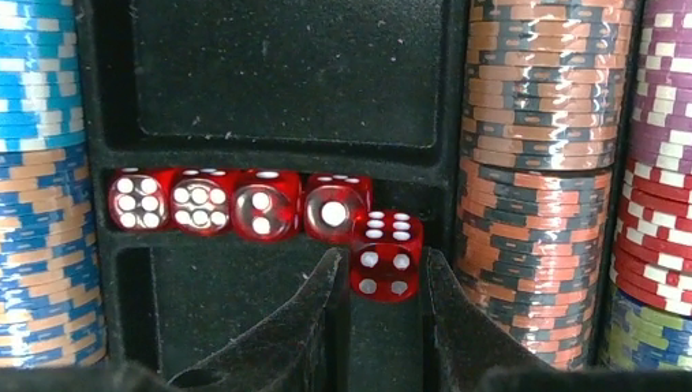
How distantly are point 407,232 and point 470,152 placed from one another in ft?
0.09

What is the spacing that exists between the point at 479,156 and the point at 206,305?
0.11 m

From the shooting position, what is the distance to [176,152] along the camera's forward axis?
6.89 inches

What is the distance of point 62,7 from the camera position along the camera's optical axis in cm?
16.0

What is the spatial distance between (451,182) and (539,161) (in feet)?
0.10

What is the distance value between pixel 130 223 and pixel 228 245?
0.091 ft

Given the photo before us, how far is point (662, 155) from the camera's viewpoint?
0.14 metres

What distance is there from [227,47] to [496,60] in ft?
0.27

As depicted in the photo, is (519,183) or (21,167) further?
(21,167)

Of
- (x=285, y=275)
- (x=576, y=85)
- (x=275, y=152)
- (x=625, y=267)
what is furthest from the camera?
(x=285, y=275)

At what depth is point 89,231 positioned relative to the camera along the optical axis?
0.18 metres

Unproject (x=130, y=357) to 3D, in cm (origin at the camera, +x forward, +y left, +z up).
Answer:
(19.7, 6.8, -5.1)

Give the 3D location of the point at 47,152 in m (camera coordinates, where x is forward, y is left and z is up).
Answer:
(0.163, 0.077, 0.011)

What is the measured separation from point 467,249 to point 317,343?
0.07m

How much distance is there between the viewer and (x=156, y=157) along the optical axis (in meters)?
0.17

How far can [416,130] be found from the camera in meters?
0.18

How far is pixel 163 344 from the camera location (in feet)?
0.69

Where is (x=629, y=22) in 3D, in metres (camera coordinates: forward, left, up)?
(0.131, -0.066, 0.040)

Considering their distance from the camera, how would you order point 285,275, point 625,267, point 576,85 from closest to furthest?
point 576,85, point 625,267, point 285,275

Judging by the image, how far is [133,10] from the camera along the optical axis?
178 mm

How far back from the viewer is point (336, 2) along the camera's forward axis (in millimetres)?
170

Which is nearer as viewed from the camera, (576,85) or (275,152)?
(576,85)

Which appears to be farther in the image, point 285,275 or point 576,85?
point 285,275
